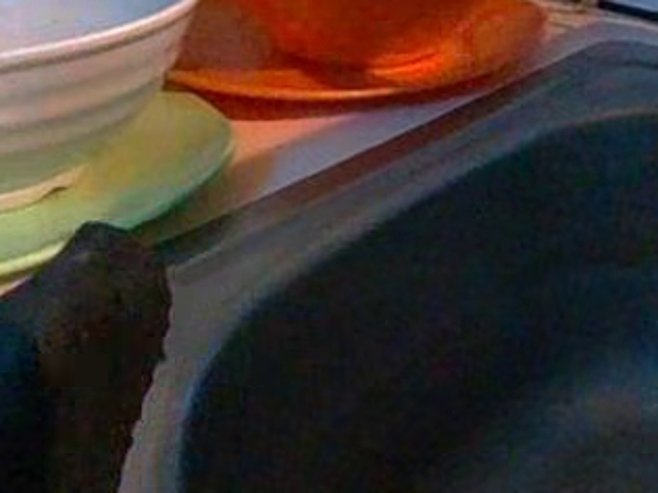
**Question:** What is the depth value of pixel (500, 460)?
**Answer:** About 382 millimeters.

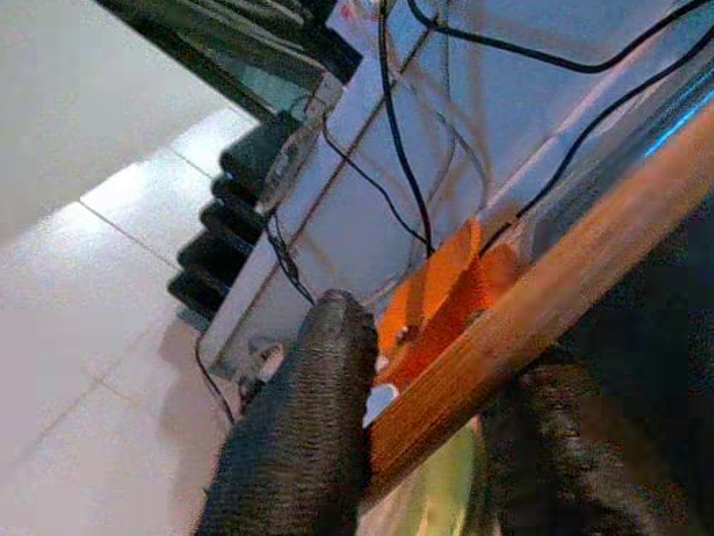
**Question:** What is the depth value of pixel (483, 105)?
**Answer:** About 527 millimeters.

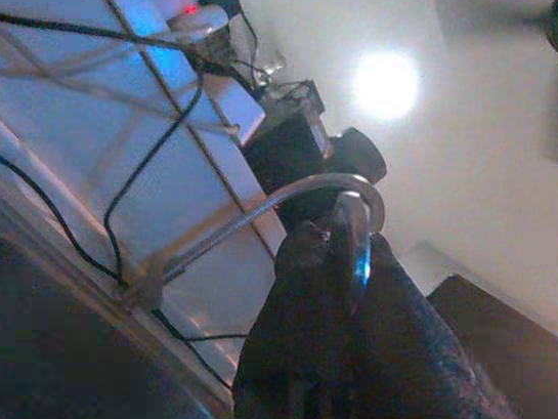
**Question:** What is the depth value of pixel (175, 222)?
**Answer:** About 542 millimeters.

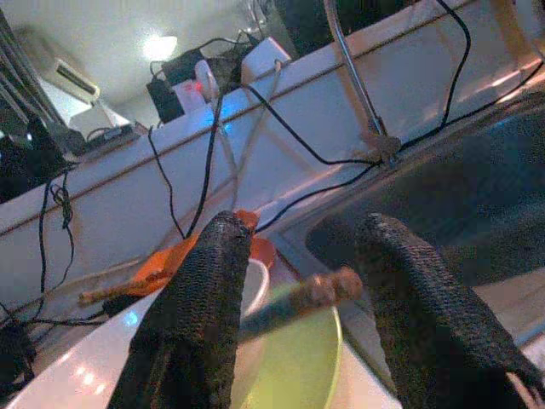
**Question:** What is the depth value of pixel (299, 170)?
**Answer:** About 618 millimeters.

